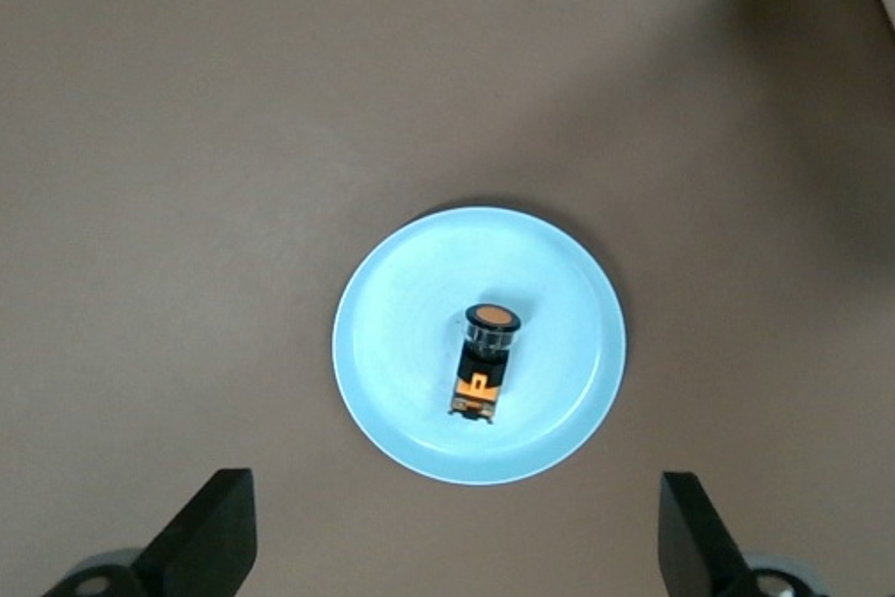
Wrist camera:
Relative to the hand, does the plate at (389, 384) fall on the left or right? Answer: left
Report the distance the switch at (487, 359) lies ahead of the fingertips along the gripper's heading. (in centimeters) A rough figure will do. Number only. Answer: 26
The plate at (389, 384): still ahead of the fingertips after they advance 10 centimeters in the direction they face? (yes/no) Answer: yes
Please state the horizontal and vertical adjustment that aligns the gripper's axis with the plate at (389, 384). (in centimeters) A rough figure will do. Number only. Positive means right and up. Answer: [-6, -5]
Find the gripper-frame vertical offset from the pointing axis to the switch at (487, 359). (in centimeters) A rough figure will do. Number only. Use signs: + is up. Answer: -3
